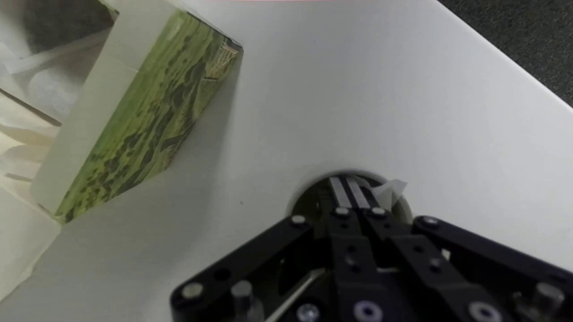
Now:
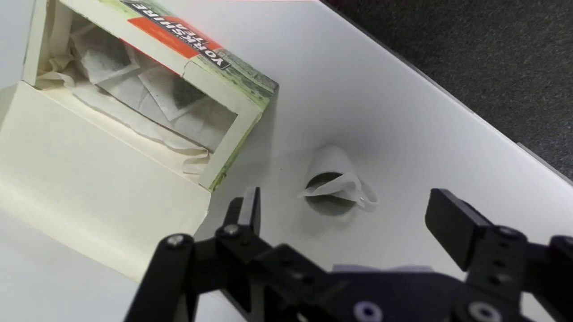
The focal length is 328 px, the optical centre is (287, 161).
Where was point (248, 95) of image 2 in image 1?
out of view
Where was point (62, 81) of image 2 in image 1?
out of view
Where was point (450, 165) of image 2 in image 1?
[528, 202]
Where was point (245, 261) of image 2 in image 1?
on the gripper
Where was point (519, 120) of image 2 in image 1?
hidden
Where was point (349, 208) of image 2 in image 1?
hidden
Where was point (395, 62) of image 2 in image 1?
[437, 15]
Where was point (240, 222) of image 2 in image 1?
on the gripper
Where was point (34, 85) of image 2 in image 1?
out of view
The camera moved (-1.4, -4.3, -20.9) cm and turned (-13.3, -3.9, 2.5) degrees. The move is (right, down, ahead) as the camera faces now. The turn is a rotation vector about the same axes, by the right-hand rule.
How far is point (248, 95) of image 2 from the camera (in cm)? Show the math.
In image 1: out of view, so can't triangulate
Depth by eye ≈ 33.7 cm
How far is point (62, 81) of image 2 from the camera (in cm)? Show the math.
In image 1: out of view, so can't triangulate
Depth by eye ≈ 40.3 cm
